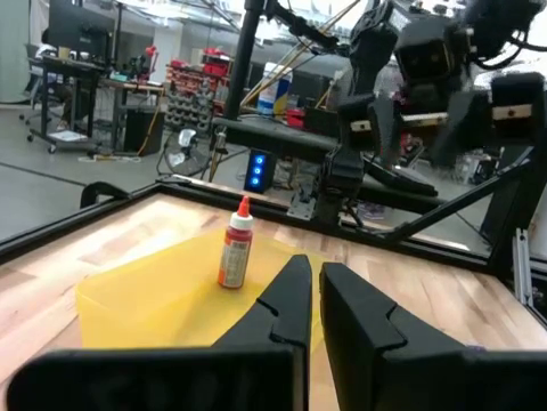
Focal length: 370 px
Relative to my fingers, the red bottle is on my left.
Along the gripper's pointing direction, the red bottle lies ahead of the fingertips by thirteen inches.
